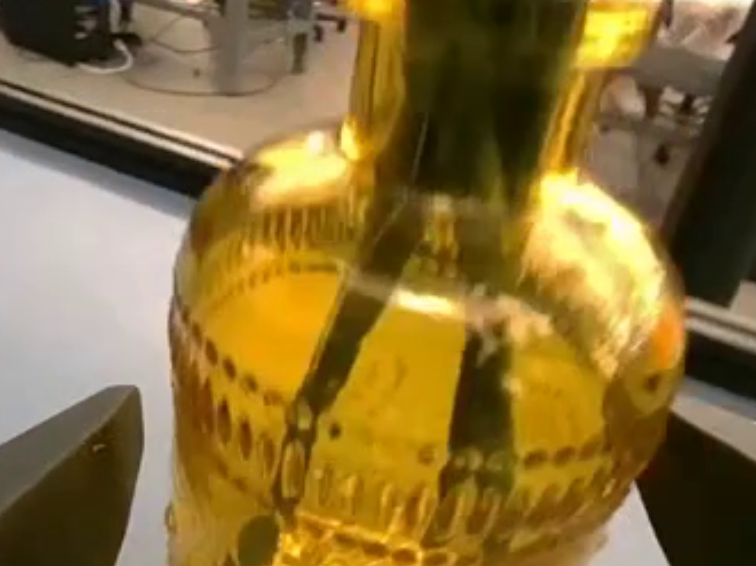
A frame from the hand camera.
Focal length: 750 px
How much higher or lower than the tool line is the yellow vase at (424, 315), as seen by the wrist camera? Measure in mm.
27 mm up
